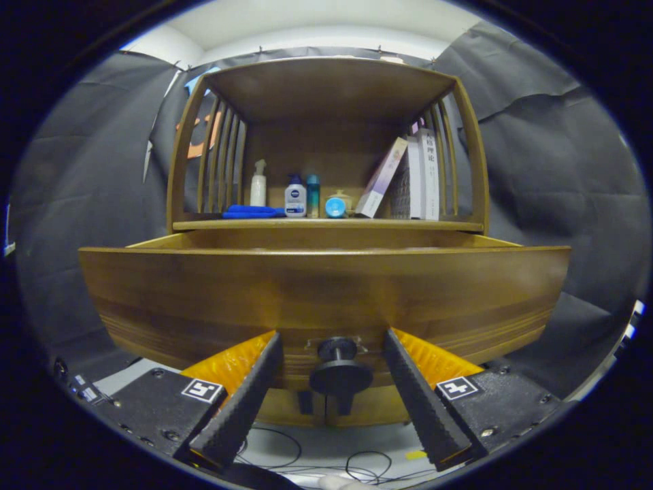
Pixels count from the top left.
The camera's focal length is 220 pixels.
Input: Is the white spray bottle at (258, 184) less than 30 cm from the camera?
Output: no
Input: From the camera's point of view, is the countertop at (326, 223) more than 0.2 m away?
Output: yes
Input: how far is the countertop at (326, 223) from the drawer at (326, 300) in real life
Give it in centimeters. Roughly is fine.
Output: ~19 cm
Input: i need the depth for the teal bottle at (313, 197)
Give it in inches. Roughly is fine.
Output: Around 25 in.
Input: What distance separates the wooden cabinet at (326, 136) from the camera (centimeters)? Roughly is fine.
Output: I'd estimate 61 cm.
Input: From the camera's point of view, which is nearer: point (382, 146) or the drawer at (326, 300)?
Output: The drawer at (326, 300) is closer to the camera.
